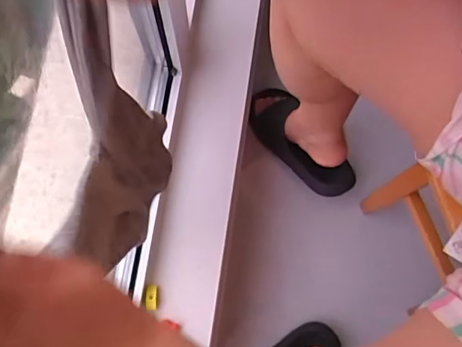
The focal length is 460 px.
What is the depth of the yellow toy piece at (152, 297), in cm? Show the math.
Edge pixels: (152, 284), (151, 311)
Physical size ≈ 4.1 cm
Size in the image = √((152 − 151)² + (311 − 284)²) = 27 px
Distance = focal length × physical size ÷ size in the image = 460 × 4.1 ÷ 27 = 69.9 cm
